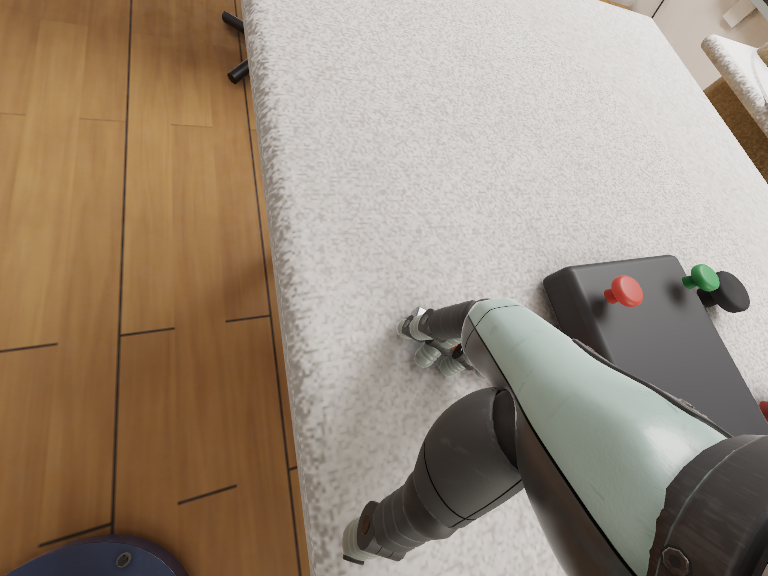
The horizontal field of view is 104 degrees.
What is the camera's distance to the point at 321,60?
1.011 ft

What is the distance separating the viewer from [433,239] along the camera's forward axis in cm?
27.1

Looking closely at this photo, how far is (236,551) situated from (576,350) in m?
1.001

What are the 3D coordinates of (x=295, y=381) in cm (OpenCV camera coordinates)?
(-6.1, 6.4, 20.7)

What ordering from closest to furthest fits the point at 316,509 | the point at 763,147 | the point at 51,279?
1. the point at 316,509
2. the point at 51,279
3. the point at 763,147

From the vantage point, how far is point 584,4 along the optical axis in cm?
56.8

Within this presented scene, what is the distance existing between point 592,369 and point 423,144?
0.285 m

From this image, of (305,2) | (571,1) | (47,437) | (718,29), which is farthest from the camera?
(718,29)

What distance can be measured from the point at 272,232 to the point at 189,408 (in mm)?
809

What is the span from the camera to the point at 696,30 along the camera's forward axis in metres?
2.538

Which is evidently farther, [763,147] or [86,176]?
[763,147]

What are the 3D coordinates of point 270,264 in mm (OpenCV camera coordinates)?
(-382, -79, 1019)

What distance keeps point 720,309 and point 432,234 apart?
376 millimetres

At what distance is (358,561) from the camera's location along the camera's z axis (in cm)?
13.3

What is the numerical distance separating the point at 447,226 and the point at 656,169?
38.0cm

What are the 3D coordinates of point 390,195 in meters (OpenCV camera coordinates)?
(0.006, -0.084, 0.274)

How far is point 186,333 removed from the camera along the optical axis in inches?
34.49

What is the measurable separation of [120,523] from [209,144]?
114.6 centimetres

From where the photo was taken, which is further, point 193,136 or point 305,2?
point 193,136

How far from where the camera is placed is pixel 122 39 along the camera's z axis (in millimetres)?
1153

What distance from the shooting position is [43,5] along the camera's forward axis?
1.105m

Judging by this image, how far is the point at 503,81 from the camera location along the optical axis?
39.4 cm

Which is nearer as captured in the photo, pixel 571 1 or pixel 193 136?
pixel 571 1
